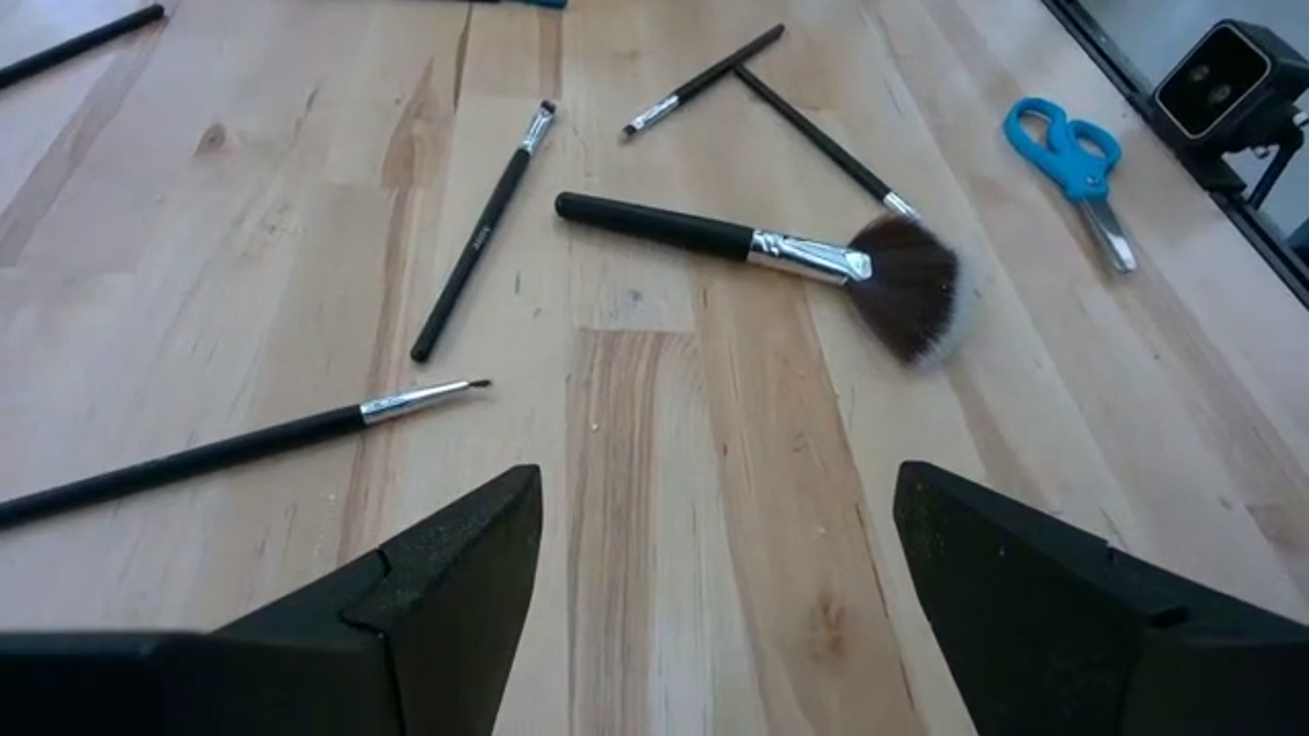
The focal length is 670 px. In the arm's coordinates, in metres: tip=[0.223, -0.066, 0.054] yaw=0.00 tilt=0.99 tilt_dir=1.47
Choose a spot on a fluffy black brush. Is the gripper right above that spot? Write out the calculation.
Fluffy black brush: at (903, 274)
Going straight down, the gripper lands at: (659, 610)
Error right in the image ≈ 0.084 m
Error up in the image ≈ 0.117 m
Image right, in the arm's axes = (cos(yaw), sin(yaw)) = (cos(0.00), sin(0.00)) = (1.000, 0.000)
Image up, in the arm's axes = (-sin(yaw), cos(yaw)) = (0.000, 1.000)
Move = error right * image right + error up * image up = 0.084 * (1.000, 0.000) + 0.117 * (0.000, 1.000) = (0.084, 0.117) m
Target = tip + move = (0.223, -0.066) + (0.084, 0.117) = (0.307, 0.051) m
Distance to move = sqrt(0.084^2 + 0.117^2) = 0.144 m
Lined up (within 0.02 m)? 0.144 >= 0.02, so no
